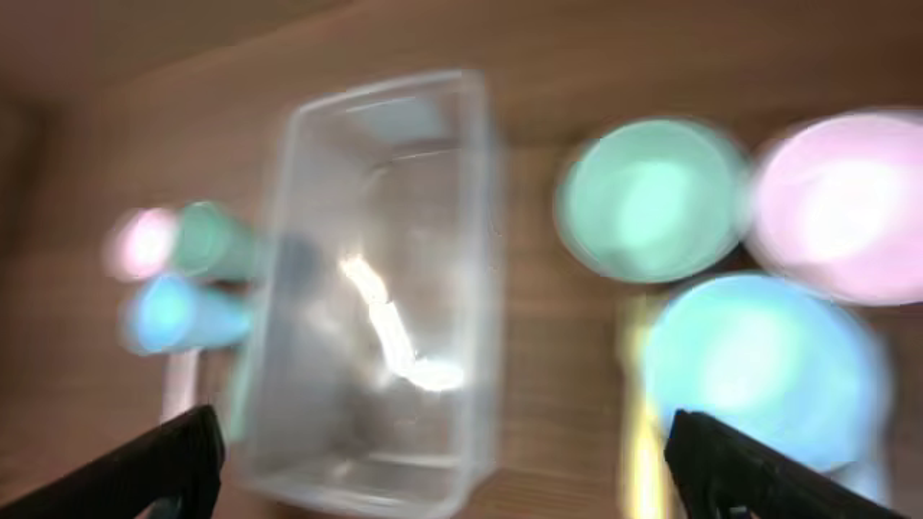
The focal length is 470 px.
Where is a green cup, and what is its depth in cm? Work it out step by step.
Pixel: (217, 250)
Edge pixels: (211, 279), (224, 211)
Span in the image = √((224 − 211)² + (279 − 211)²) = 69 px
Real span ≈ 6.8 cm
Distance = focal length × real span / span in the image = 470 × 6.8 / 69 = 46.3 cm
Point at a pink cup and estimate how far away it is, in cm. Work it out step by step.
Pixel: (838, 182)
Edge pixels: (835, 117), (835, 297)
Span in the image = 297 − 117 = 180 px
Real span ≈ 11.7 cm
Distance = focal length × real span / span in the image = 470 × 11.7 / 180 = 30.6 cm
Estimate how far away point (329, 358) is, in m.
0.446
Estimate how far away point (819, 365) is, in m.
0.302
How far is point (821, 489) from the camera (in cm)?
6.2
